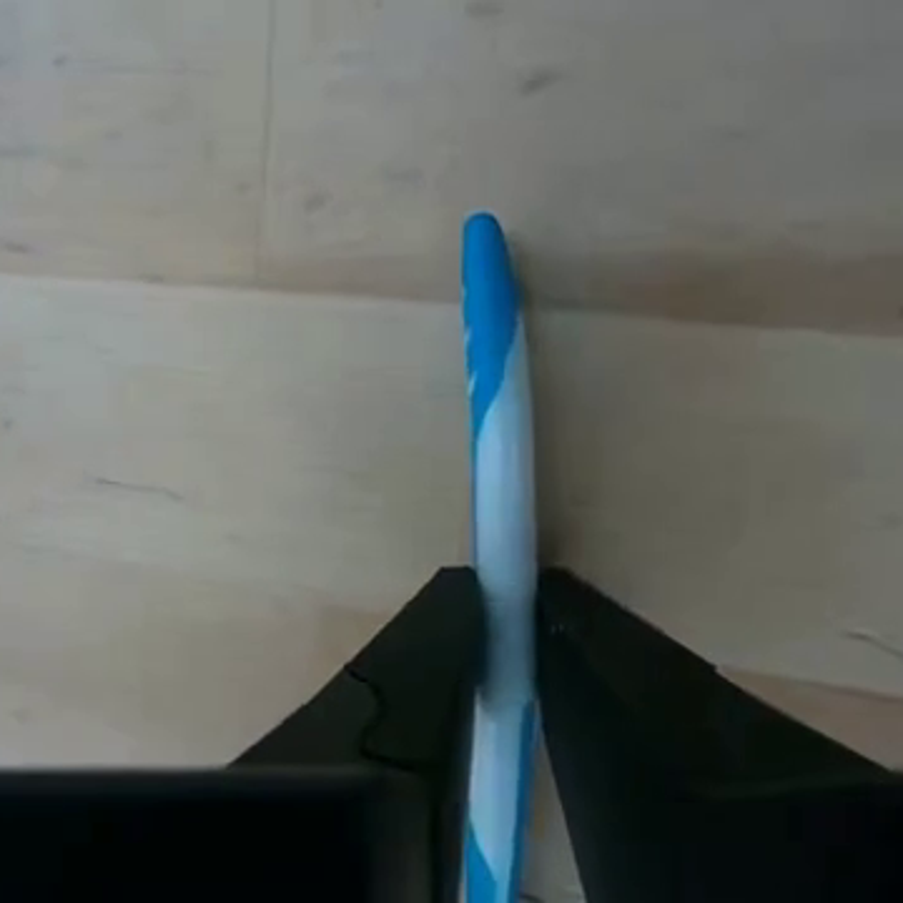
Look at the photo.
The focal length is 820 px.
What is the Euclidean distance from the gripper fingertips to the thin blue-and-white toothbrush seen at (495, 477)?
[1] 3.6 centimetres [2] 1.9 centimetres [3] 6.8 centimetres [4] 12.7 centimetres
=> [2] 1.9 centimetres
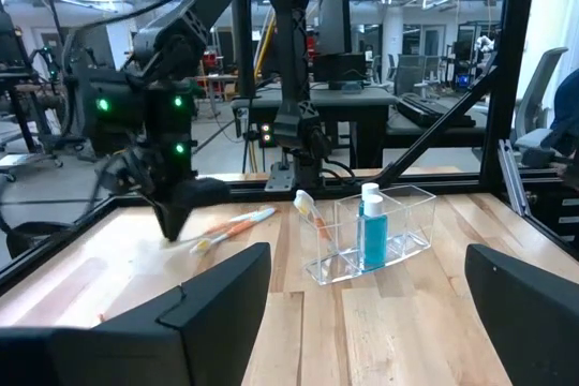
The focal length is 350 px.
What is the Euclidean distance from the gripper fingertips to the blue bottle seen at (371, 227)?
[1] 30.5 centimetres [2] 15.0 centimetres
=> [1] 30.5 centimetres
